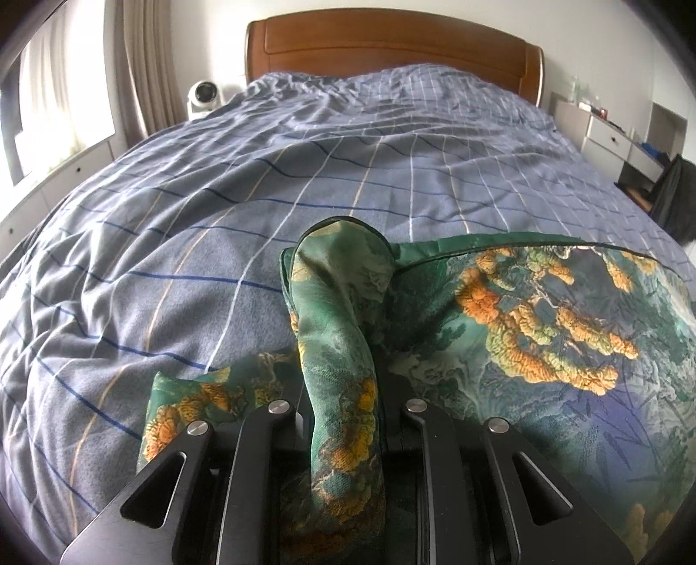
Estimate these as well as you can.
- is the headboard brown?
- Yes, it's brown.
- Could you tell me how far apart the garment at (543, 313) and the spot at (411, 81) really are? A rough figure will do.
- Approx. 127 cm
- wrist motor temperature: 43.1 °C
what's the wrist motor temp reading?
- 43.1 °C
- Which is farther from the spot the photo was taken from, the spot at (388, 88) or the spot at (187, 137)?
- The spot at (388, 88)
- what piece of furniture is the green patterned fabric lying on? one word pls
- Bed
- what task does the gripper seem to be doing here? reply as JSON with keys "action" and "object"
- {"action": "handling or folding", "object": "green floral fabric"}
